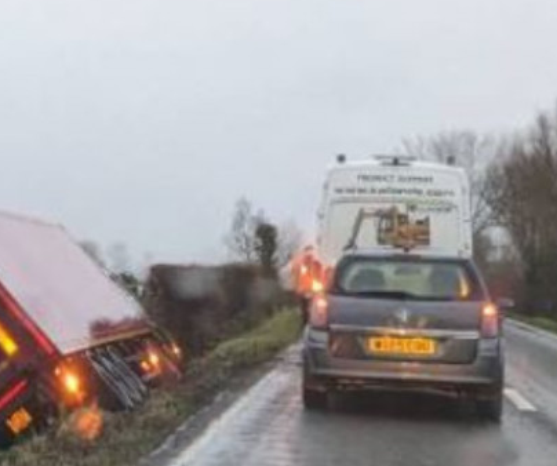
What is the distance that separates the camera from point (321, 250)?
23.6 m

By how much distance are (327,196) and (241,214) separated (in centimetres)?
2717

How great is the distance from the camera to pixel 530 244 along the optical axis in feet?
196

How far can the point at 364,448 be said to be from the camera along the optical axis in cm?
1192

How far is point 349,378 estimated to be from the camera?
1415 cm

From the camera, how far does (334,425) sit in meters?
13.5

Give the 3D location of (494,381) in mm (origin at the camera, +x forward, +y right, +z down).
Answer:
(14203, 2163, 1495)

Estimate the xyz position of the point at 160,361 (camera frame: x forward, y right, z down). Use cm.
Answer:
(1843, -156, 171)

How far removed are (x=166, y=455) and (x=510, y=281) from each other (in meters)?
51.6

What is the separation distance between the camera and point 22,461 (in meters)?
10.5

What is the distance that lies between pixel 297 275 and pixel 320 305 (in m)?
14.4

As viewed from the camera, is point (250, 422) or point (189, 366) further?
point (189, 366)

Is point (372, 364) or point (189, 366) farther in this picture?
point (189, 366)

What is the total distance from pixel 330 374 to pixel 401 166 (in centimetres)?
1019

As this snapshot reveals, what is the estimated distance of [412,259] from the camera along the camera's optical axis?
1457 centimetres

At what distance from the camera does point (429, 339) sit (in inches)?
551

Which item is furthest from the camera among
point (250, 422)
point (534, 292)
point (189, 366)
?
point (534, 292)

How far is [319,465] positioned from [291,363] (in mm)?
10720

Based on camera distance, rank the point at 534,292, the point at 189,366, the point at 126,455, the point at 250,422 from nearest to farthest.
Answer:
the point at 126,455 < the point at 250,422 < the point at 189,366 < the point at 534,292

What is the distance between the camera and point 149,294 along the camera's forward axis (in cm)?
2610

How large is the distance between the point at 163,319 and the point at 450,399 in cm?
1092

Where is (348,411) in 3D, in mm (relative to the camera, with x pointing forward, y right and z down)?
(14723, 730, 1879)
